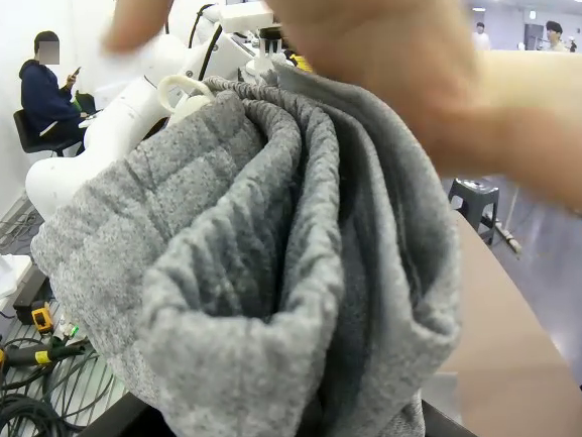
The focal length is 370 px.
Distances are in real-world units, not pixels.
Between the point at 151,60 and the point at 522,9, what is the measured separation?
249.48 inches

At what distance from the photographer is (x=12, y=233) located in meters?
2.354

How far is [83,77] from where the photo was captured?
10.371 feet

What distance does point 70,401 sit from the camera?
55.9cm

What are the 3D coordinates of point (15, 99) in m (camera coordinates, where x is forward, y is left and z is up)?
(2.264, 2.222, 0.988)

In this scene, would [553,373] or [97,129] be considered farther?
[97,129]

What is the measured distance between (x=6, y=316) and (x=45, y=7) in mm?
3151

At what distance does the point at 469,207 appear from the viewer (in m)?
2.095

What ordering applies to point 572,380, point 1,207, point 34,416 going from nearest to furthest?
point 572,380 → point 34,416 → point 1,207

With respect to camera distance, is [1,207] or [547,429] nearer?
[547,429]

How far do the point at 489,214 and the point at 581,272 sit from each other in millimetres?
802

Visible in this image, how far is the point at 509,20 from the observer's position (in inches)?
181.70

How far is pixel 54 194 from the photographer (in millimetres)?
554

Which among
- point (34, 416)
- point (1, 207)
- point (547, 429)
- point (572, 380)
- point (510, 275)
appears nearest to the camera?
point (547, 429)

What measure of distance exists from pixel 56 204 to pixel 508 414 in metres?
0.799

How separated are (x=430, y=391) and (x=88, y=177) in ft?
2.046

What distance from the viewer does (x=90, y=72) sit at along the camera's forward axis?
3.141 m

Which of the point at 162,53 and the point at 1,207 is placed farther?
the point at 1,207

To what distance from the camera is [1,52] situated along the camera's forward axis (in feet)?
6.487

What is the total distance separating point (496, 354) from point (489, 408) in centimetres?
10.6

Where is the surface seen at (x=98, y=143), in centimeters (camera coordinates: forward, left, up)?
(57.5, 33.7, 13.3)

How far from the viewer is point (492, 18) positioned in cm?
467.8

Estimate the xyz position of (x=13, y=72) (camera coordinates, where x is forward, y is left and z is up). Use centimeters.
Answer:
(217.5, 221.8, 120.2)
